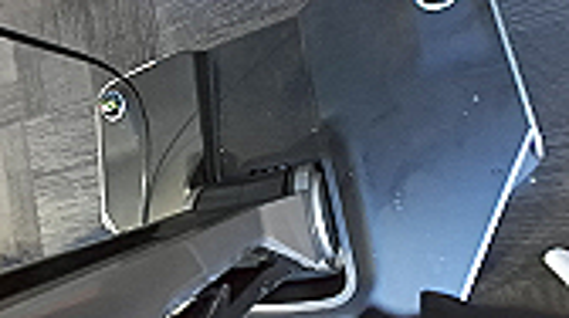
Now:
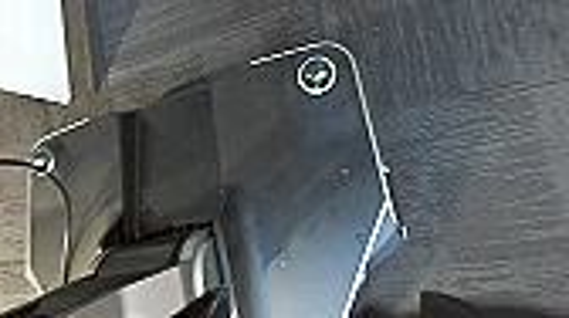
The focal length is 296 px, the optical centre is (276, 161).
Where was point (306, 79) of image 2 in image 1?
out of view
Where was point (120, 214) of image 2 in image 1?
[201, 157]
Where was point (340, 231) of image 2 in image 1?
[469, 166]
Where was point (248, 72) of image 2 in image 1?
out of view
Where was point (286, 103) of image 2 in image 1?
[397, 24]
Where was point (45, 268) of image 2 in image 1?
[121, 212]
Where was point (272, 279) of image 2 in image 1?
[385, 219]
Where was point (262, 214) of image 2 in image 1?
[370, 151]
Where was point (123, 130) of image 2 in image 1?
[198, 70]
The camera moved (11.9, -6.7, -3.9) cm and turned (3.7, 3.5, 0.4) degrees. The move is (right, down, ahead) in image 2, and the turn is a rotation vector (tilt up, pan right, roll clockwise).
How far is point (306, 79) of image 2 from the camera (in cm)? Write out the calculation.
Match in image 1: out of view, so can't triangulate
Estimated depth ≈ 43.0 cm
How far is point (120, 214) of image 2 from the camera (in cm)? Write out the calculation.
Match in image 1: (201, 157)
Lens distortion: small
Corrected for the turn = (201, 157) rotated by (-3.7, -3.5, -0.4) degrees = (181, 177)
Shift in x = 181 - 120 = 61 px
Pixels from centre = 181 - 276 = -95 px
Depth = (focal length × move right - pixels from centre × move ahead) / shift = (296 × 11.9 - (-95) × (-3.9)) / 61 = (3522.4 - 370.5) / 61 = 3151.9 / 61 = 51.7 cm
